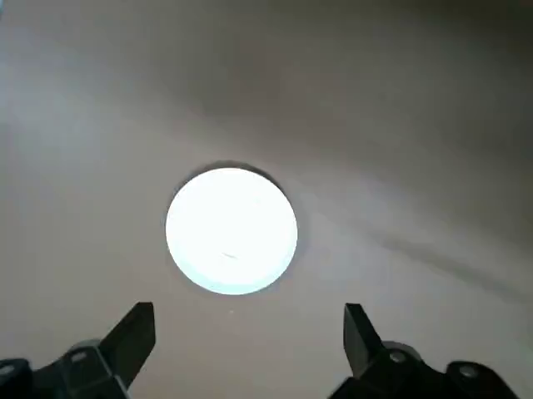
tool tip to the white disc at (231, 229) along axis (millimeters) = 307
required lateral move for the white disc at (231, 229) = left
